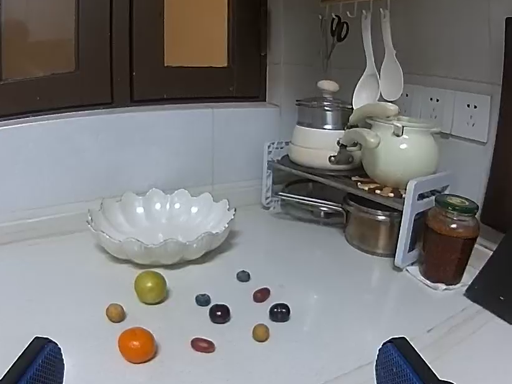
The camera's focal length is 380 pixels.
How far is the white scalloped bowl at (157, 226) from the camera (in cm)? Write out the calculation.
Physical size ≈ 27.1 cm
Edge pixels: (89, 227), (228, 227)
Apparent size = 228 − 89 = 139 px
Depth = focal length × physical size ÷ apparent size = 380 × 27.1 ÷ 139 = 74.1 cm
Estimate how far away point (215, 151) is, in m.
0.905
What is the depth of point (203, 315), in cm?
53.5
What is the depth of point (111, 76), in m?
0.803
